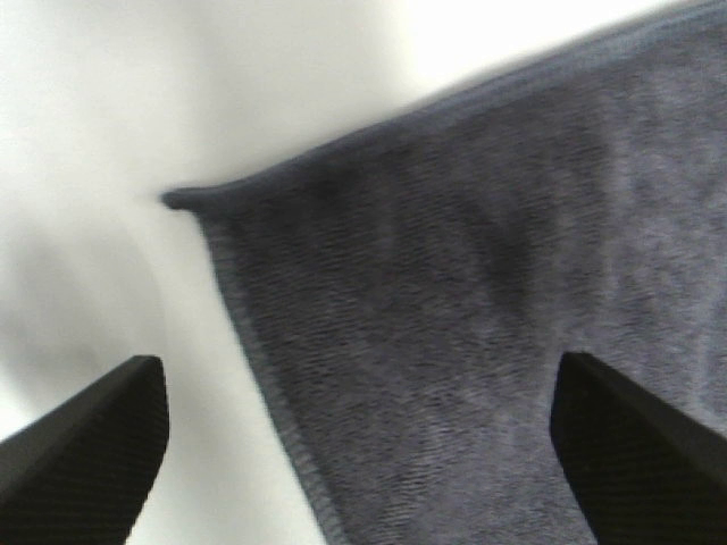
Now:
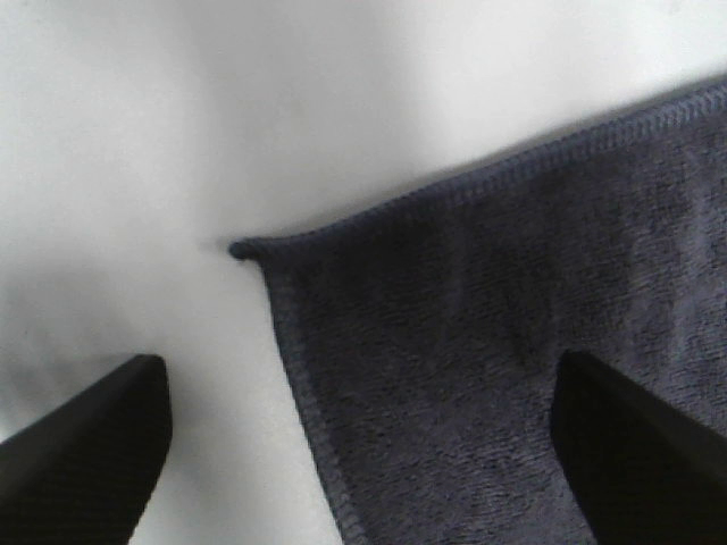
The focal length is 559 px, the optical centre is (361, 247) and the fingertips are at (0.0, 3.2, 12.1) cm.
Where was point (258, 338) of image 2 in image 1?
[201, 287]
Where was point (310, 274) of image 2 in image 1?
[244, 222]
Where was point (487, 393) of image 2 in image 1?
[426, 334]
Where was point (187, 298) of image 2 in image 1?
[128, 248]
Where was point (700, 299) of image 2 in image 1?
[627, 239]
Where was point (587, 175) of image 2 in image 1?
[507, 121]
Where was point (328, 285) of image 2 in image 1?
[263, 233]
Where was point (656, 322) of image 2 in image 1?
[586, 262]
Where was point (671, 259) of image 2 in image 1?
[595, 200]
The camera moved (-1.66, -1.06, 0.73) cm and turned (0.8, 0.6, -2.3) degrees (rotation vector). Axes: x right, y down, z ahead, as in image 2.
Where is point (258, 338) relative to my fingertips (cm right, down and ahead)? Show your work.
In image 1: (201, 287)
Lens distortion: small
Corrected for the turn = (201, 287) rotated by (-0.8, -0.6, 2.3) degrees = (193, 288)
Shift in x = 193 - 258 = -65 px
Pixels from centre = 193 - 361 = -168 px
Depth = (focal length · move right - pixels from centre · move ahead) / shift = (559 · (-1.66) - (-168) · 0.73) / (-65) = (-927.94 - (-122.64)) / (-65) = -805.3 / (-65) = 12.4 cm
Right of the camera = (x - centre x) · depth / focal length = (258 - 361) · 12.4 / 559 = -2.3 cm
Down from the camera = (y - centre y) · depth / focal length = (338 - 247) · 12.4 / 559 = 2.0 cm
Offset = (right, down, depth) - fingertips = (-2.3, 2.0, 12.4) - (0.0, 3.2, 12.1) = (-2.3, -1.2, 0.3) cm
Between the fingers? maybe
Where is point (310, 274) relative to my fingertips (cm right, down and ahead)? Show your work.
In image 1: (244, 222)
Lens distortion: small
Corrected for the turn = (244, 222) rotated by (-0.8, -0.6, 2.3) degrees = (239, 225)
Shift in x = 239 - 310 = -71 px
Pixels from centre = 239 - 361 = -122 px
Depth = (focal length · move right - pixels from centre · move ahead) / shift = (559 · (-1.66) - (-122) · 0.73) / (-71) = (-927.94 - (-89.06)) / (-71) = -838.88 / (-71) = 11.8 cm
Right of the camera = (x - centre x) · depth / focal length = (310 - 361) · 11.8 / 559 = -1.1 cm
Down from the camera = (y - centre y) · depth / focal length = (274 - 247) · 11.8 / 559 = 0.6 cm
Offset = (right, down, depth) - fingertips = (-1.1, 0.6, 11.8) - (0.0, 3.2, 12.1) = (-1.1, -2.6, -0.3) cm
Between the fingers? no
